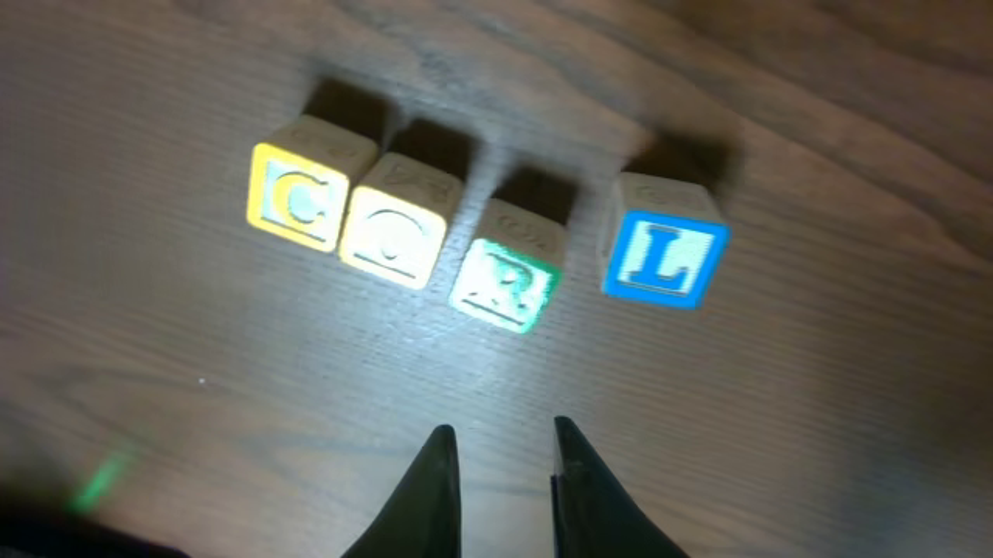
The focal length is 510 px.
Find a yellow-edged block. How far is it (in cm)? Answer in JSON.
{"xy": [312, 157], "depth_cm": 15.0}
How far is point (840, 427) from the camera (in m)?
0.21
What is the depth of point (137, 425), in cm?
28.5
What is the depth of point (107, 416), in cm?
28.4
